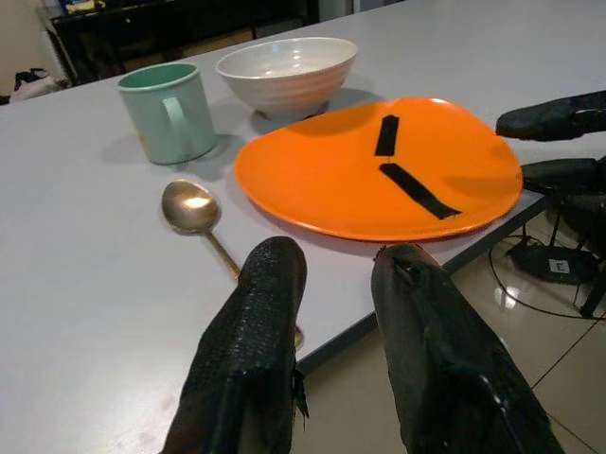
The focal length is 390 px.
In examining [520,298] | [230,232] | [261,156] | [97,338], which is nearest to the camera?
[97,338]

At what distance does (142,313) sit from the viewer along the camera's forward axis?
9.42 inches

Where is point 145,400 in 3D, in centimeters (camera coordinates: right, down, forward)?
(-8.1, 8.6, 19.3)

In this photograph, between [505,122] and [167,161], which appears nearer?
[505,122]

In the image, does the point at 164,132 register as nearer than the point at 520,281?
Yes

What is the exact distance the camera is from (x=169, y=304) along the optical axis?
243mm

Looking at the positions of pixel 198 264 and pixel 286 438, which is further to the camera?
pixel 198 264

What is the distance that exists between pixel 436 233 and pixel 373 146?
0.470 ft

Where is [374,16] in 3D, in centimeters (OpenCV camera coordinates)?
(15.6, -48.5, 87.6)

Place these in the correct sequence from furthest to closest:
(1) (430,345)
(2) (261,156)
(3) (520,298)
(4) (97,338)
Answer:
(3) (520,298) → (2) (261,156) → (4) (97,338) → (1) (430,345)

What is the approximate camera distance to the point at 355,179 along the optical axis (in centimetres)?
32.7

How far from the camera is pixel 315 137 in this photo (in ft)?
1.267

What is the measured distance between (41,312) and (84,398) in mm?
84

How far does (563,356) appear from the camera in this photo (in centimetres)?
92.1

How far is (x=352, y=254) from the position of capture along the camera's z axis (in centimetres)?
25.9

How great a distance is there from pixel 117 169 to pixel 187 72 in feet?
0.402

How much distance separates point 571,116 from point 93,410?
309 mm

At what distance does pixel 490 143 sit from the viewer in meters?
0.326

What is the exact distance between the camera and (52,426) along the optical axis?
0.187 meters

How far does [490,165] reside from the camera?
0.307m

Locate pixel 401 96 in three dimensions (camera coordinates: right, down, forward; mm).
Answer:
(116, -162, 469)

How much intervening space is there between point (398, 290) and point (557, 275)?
1.218 m

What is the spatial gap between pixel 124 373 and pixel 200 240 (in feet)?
0.353
